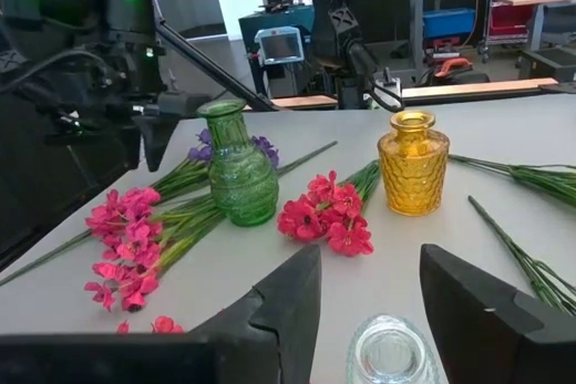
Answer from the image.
Suppose the robot spins its wrist half a turn around the camera's viewing axis. Would the green vase at 242,172 then appear right or left of the yellow vase at 414,146? Return JSON. Answer: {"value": "right"}
From the camera's view, which side of the gripper, left or right, is opposite the side the yellow vase at 414,146 is on? Return JSON. Answer: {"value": "left"}
